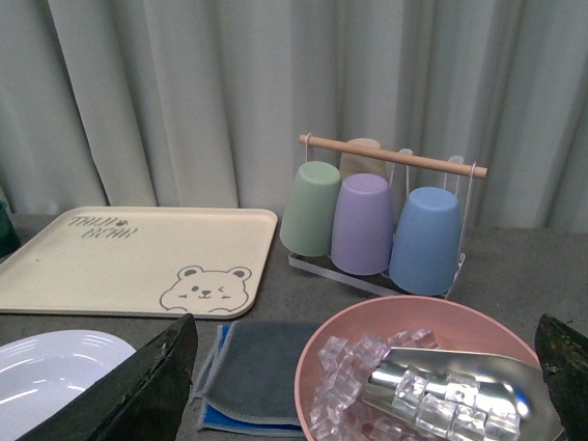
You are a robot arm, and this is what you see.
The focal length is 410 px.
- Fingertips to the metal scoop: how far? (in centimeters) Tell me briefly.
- roughly 26.2 centimeters
